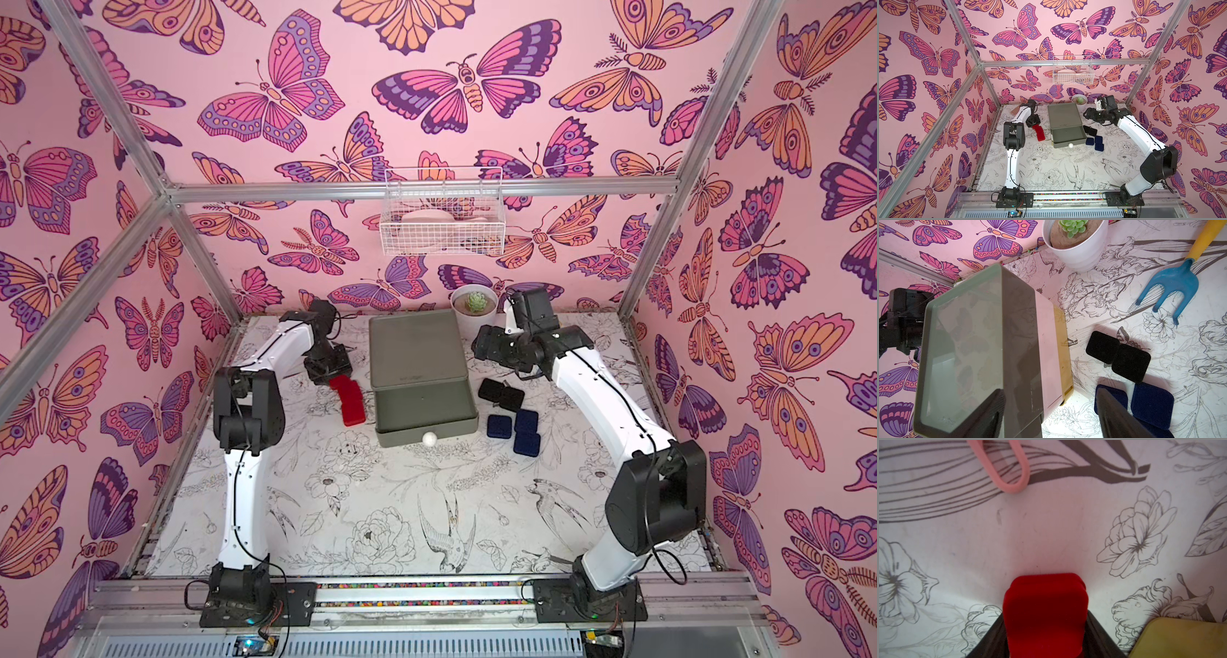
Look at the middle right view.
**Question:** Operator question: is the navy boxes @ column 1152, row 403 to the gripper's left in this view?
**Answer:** No

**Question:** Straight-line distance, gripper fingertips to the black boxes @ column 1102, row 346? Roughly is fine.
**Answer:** Approx. 20 cm

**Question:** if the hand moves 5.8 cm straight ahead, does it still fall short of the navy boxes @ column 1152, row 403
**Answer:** Yes

